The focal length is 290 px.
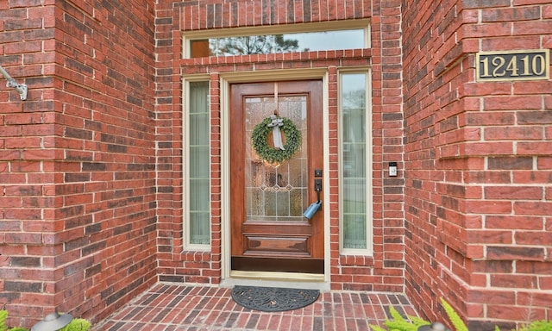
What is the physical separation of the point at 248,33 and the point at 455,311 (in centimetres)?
301

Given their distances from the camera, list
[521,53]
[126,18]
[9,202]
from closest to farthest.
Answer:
[521,53]
[9,202]
[126,18]

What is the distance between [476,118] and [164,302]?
2.83 metres

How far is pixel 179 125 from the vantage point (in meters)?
3.10

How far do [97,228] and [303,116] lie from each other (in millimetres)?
2152

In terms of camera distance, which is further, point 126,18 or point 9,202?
point 126,18

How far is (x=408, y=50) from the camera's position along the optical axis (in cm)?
263

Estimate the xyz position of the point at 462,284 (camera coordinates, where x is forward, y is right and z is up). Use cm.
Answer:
(170, 110, -70)

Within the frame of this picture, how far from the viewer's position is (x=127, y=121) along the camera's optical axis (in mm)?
2707

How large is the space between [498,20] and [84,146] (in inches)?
113

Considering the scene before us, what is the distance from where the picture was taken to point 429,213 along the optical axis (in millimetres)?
2189

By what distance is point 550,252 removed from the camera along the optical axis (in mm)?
1572

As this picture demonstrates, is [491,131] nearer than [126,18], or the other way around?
[491,131]

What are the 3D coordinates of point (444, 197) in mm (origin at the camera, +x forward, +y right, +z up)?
(1939, 1136, -218)

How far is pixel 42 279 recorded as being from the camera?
1.93 metres

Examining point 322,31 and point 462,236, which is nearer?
point 462,236

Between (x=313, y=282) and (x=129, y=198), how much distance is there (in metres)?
1.99

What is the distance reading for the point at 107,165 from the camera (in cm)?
244

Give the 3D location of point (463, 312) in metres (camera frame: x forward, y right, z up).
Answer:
(1.67, 1.09, -0.85)

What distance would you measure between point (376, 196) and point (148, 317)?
2306 millimetres

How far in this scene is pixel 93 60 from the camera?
7.60ft

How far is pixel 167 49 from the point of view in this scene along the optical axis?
10.3 feet

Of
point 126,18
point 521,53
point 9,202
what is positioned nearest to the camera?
point 521,53
